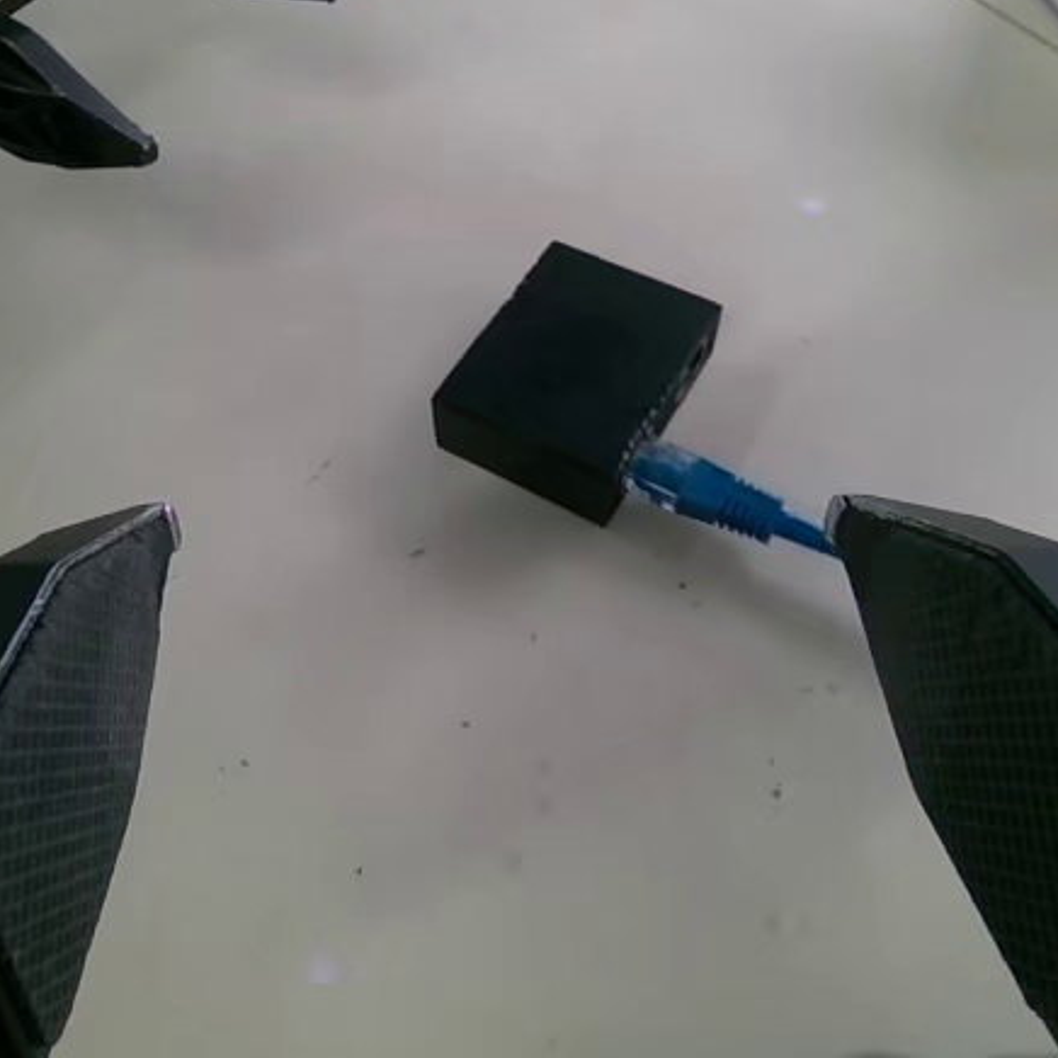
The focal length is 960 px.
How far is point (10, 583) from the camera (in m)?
0.074
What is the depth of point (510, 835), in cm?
16.8
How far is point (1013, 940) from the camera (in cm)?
7.1
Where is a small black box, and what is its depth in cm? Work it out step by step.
Position in the image: (593, 355)
Edges: (509, 479), (635, 272)
Size in pixels = √((635 - 509)² + (479 - 272)²) = 242 px
Actual size ≈ 5.4 cm
Distance from the camera = focal length · actual size / size in pixels = 960 · 5.4 / 242 = 21.4 cm
